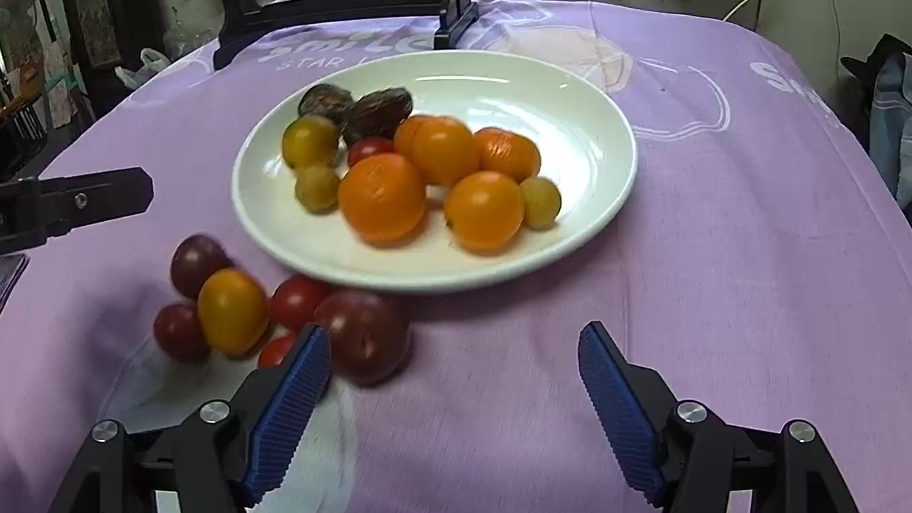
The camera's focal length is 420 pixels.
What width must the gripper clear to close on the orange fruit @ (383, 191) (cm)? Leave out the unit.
4.4

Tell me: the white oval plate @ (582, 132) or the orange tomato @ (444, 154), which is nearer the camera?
orange tomato

